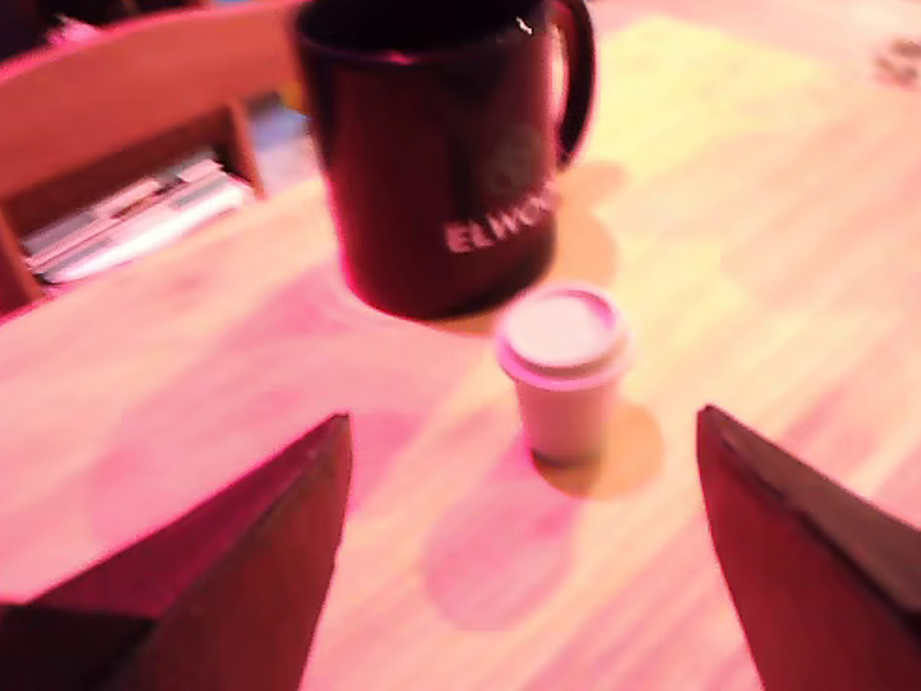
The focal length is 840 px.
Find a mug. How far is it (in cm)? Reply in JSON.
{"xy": [440, 139], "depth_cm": 24.5}
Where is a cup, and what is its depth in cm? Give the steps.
Location: (562, 336)
Edges: (562, 285), (562, 461)
Span in the image = 461 - 285 = 176 px
True span: about 4.8 cm
Depth = focal length * true span / span in the image = 840 * 4.8 / 176 = 22.9 cm
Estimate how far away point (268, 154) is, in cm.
189.3
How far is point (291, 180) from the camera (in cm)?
177.1
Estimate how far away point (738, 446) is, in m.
0.111
